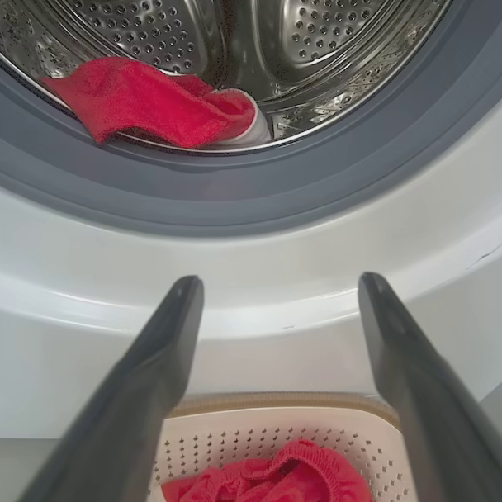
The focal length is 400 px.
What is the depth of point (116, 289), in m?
0.268
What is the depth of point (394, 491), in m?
0.363
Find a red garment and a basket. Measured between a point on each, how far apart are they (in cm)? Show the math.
Red garment: at (120, 95), depth ≈ 25.3 cm
Basket: at (226, 429), depth ≈ 35.9 cm
Gap in the image plane ≈ 26.6 cm
Depth gap = 35.9 - 25.3 = 10.6 cm
Distance = √(gap in the image plane² + depth gap²) = √(26.6² + 10.6²) = 28.6 cm
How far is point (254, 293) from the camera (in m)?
0.281
